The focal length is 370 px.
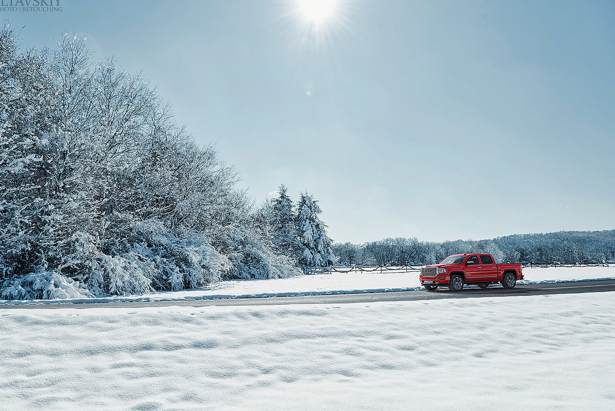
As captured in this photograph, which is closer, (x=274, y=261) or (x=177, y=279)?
(x=177, y=279)

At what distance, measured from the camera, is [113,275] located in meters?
15.7

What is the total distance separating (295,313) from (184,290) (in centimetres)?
1244

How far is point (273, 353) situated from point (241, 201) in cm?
2668

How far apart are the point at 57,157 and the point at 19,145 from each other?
1.36 meters

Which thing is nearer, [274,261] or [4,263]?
[4,263]

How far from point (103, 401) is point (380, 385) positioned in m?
3.26

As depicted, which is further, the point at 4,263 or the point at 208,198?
the point at 208,198

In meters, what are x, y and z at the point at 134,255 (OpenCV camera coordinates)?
(-8.42, 2.44, 17.69)

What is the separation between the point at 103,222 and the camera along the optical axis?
17.4 m

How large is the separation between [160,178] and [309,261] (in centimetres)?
2848

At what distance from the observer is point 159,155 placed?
2207cm

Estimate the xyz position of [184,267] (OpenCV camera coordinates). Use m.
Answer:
(-6.78, 3.42, 19.97)

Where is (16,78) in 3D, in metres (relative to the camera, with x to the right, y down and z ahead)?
(-12.76, -5.53, 15.93)

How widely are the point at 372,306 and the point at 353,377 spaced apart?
377 centimetres

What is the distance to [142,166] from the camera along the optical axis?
21.5m

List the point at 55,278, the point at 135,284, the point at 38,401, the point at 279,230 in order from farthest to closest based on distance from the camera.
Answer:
the point at 279,230
the point at 135,284
the point at 55,278
the point at 38,401

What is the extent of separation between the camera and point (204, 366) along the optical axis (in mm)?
4962

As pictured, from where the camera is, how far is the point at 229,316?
6.97 m

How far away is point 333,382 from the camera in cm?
476

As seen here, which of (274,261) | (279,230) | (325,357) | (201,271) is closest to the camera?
(325,357)

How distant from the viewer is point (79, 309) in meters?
8.34

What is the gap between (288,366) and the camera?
5.16 meters
